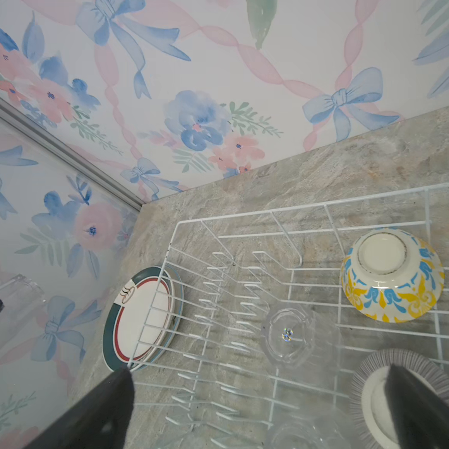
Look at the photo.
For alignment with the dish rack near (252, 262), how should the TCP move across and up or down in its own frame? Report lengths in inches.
The alignment correction needed for the dish rack near (252, 262) in the gripper's own frame is 0.3 in to the left and 7.4 in down.

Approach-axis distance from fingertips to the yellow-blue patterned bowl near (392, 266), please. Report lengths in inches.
7.2 in in the pointing direction.

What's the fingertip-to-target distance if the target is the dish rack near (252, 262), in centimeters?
Close to 41.2 cm.

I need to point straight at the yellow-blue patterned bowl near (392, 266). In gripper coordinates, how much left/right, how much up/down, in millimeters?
Move the gripper 153 mm to the right and 77 mm down.

